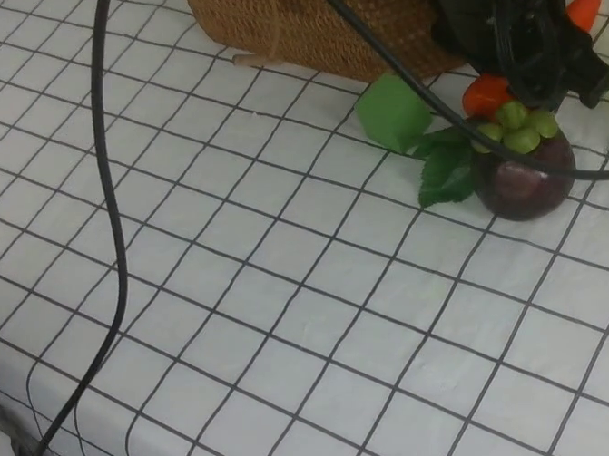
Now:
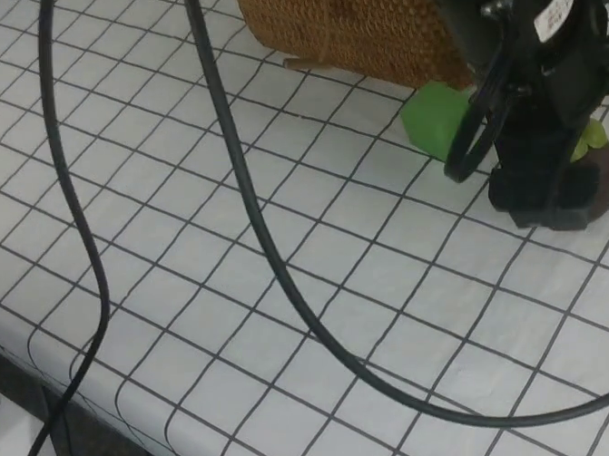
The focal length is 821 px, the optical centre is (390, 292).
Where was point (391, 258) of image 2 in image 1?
[351, 254]
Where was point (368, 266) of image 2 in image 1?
[328, 263]
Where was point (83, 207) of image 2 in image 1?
[36, 211]
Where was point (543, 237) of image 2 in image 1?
[502, 228]
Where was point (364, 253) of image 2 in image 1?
[324, 249]
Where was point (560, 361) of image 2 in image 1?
[522, 352]
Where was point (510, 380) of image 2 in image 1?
[474, 373]
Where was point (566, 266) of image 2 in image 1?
[526, 257]
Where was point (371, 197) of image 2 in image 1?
[330, 192]
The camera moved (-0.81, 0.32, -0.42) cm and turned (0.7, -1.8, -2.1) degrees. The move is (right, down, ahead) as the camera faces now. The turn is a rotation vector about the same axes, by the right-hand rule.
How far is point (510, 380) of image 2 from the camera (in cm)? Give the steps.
Same point in image 1: (474, 373)
Lens distortion: small
Without the rotation = (474, 373) rotated by (-0.7, 1.8, 2.1) degrees = (497, 387)
Disparity in x = 497 - 510 = -13 px
Pixels from centre = 497 - 390 = 107 px
Depth = (focal length × move right - pixels from centre × move ahead) / disparity = (821 × (-0.81) - 107 × (-0.42)) / (-13) = (-665.01 - (-44.94)) / (-13) = -620.07 / (-13) = 47.7 cm
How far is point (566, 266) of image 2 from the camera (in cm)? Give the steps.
Same point in image 1: (526, 257)
Lens distortion: small
Without the rotation = (526, 257) rotated by (-0.7, 1.8, 2.1) degrees = (554, 272)
Disparity in x = 554 - 566 = -12 px
Pixels from centre = 554 - 390 = 164 px
Depth = (focal length × move right - pixels from centre × move ahead) / disparity = (821 × (-0.81) - 164 × (-0.42)) / (-12) = (-665.01 - (-68.88)) / (-12) = -596.13 / (-12) = 49.7 cm
